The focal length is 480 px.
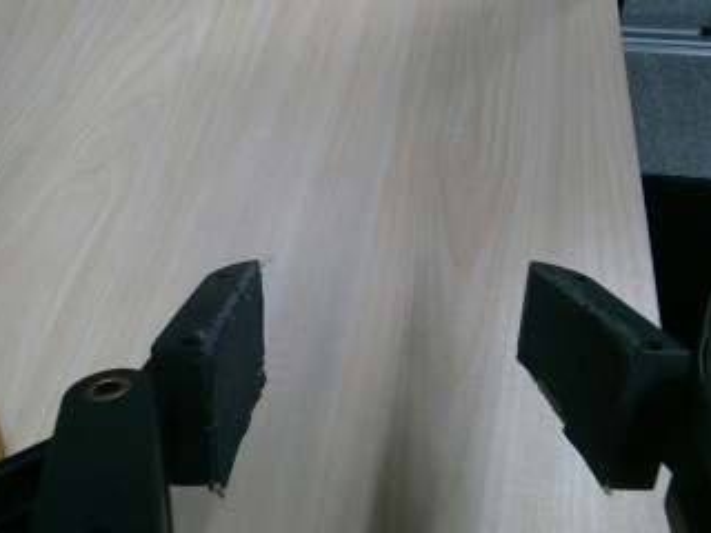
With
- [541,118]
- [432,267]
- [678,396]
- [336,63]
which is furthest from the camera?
[336,63]

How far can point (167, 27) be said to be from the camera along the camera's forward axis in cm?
28.1

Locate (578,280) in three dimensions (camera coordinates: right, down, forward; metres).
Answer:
(0.042, 0.003, 0.090)

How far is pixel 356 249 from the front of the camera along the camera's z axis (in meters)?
0.194

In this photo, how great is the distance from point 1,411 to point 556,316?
0.617 ft

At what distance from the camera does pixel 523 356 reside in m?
0.104

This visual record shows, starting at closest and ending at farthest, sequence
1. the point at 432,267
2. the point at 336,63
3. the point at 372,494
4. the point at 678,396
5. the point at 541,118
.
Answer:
the point at 678,396, the point at 372,494, the point at 432,267, the point at 541,118, the point at 336,63

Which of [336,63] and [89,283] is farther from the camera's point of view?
[336,63]

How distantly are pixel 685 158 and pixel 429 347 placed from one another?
3.720 feet

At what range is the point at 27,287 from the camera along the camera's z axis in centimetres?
19.6

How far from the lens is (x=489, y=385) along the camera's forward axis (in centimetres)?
16.3

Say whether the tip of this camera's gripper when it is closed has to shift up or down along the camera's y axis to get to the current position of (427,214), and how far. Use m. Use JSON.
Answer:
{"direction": "up", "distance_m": 0.028}

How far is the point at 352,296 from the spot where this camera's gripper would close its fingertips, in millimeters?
72

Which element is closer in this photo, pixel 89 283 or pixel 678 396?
pixel 678 396

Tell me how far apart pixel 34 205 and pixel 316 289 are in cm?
14.2

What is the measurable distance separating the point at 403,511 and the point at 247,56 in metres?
0.233

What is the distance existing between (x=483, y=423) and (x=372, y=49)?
0.197 meters

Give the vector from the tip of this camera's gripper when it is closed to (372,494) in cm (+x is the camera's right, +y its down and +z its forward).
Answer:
(-0.4, 6.4, 3.6)

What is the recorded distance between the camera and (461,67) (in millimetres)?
245

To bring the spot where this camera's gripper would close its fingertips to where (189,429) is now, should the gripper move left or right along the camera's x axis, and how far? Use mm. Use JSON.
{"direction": "left", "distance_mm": 34}

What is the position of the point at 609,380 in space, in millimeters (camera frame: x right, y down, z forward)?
(40, 18, 75)

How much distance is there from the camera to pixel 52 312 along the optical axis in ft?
0.620

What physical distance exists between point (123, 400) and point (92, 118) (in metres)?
0.230

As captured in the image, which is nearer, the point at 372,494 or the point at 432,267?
the point at 372,494

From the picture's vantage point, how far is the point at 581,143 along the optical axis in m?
0.214

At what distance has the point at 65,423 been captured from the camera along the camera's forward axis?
0.197 feet

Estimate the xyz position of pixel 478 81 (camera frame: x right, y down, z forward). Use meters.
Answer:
(0.061, -0.092, 0.239)
